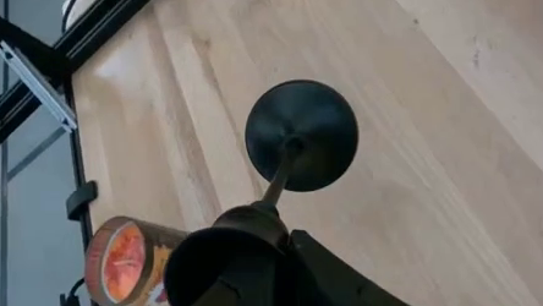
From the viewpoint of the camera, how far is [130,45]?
56.6 centimetres

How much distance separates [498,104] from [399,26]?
0.111m

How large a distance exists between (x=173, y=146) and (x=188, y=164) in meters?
0.038

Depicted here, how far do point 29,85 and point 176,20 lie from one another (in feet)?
0.788

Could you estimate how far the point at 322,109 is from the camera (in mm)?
168

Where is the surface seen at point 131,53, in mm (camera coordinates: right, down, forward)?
(-201, -142, 558)

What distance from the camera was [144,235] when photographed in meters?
0.312

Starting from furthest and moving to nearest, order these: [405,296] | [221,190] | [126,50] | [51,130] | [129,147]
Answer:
[51,130] → [126,50] → [129,147] → [221,190] → [405,296]

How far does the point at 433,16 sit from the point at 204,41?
0.257 metres

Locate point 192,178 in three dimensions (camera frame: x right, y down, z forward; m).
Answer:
(-0.086, 0.027, 0.422)

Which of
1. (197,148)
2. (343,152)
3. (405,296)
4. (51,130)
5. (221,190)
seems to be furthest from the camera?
(51,130)

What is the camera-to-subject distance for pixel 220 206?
39.1 cm

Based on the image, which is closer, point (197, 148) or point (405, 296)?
point (405, 296)

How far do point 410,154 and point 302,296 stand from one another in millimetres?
262

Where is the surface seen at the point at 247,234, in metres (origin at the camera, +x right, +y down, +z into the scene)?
(-0.006, 0.019, 0.093)

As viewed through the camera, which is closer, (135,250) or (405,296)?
(405,296)

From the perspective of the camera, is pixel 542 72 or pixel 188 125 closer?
pixel 542 72

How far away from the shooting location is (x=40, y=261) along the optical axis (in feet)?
6.117

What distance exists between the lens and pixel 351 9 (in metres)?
0.396

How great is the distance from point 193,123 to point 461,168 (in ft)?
0.906

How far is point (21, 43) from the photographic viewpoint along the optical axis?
0.555 m

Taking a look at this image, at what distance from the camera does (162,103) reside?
0.488 metres

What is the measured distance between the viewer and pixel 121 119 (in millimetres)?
520
